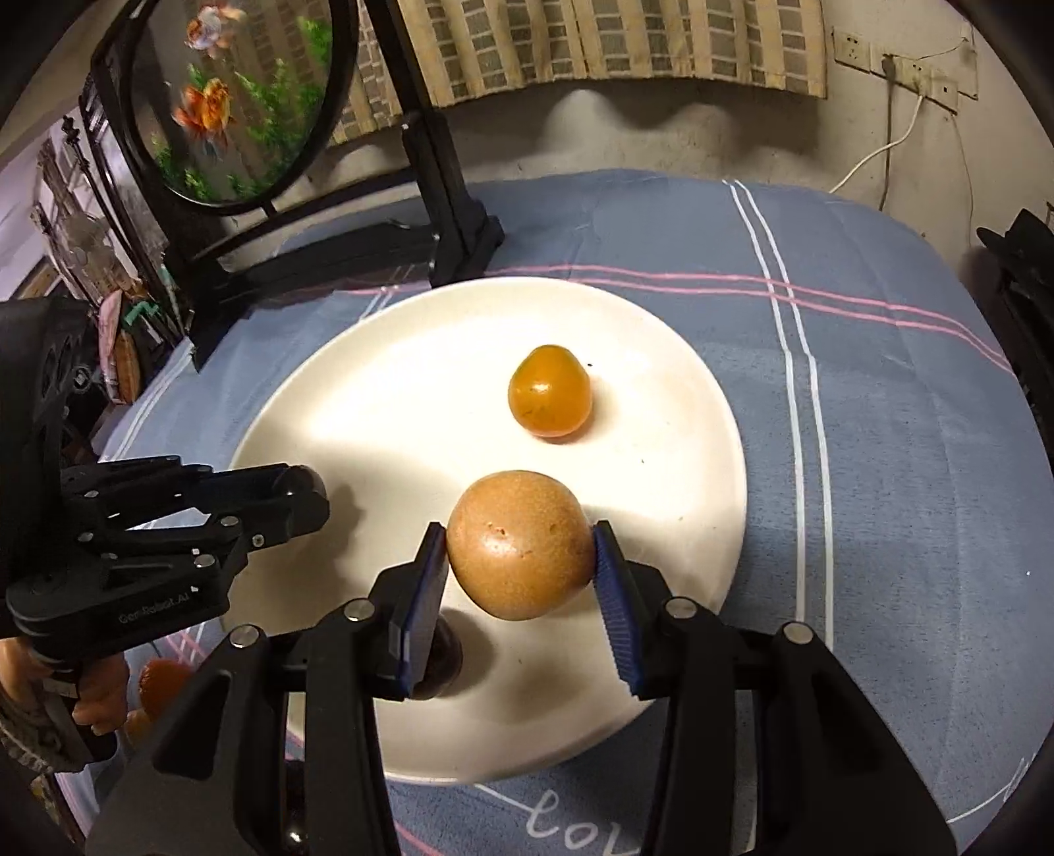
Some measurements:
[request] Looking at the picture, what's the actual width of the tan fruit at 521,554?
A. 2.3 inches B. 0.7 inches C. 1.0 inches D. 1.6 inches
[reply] D
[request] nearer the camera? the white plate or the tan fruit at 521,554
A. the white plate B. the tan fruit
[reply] B
